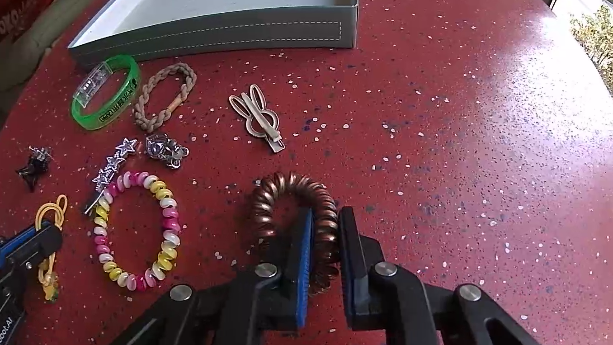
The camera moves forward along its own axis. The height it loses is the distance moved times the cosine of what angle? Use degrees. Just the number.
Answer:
27
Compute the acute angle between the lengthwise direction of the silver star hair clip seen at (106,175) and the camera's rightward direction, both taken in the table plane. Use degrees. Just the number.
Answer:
67
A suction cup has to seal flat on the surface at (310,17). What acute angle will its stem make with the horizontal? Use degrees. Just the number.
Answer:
1
